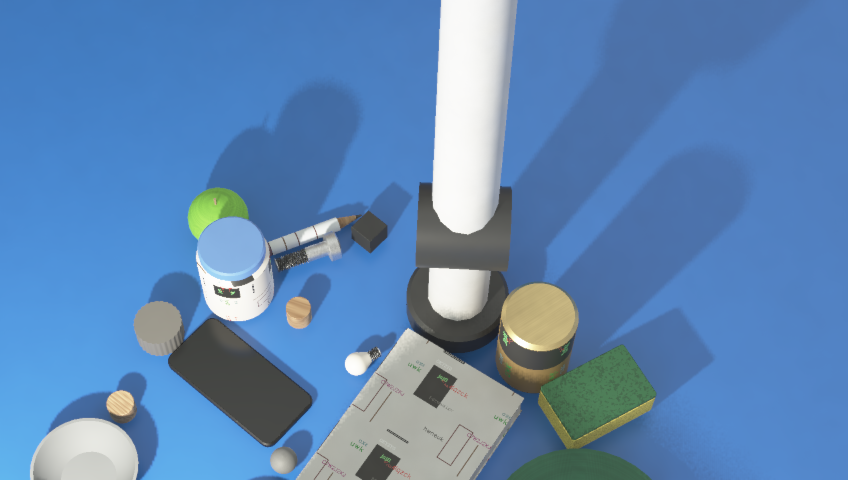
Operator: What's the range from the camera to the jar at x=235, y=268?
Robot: 5.1 ft.
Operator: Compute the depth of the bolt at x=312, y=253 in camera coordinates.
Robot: 5.5 ft.
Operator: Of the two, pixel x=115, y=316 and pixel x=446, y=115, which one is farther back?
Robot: Pixel x=115, y=316.
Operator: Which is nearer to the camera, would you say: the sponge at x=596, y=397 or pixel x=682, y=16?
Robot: The sponge at x=596, y=397.
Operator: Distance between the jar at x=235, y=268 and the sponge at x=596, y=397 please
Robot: 1.2 ft.
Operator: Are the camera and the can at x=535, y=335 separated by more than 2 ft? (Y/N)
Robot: Y.
